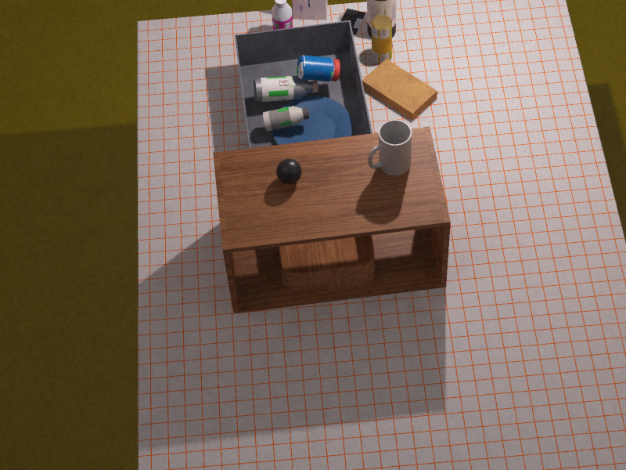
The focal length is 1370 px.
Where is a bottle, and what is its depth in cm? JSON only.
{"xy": [285, 117], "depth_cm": 342.1}
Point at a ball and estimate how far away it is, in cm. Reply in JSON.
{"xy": [289, 171], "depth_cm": 301.3}
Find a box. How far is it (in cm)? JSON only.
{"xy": [399, 89], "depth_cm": 350.6}
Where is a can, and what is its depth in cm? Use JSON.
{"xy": [381, 38], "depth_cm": 351.5}
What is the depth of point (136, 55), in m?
4.463
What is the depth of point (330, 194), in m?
3.036
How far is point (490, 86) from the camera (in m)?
3.537
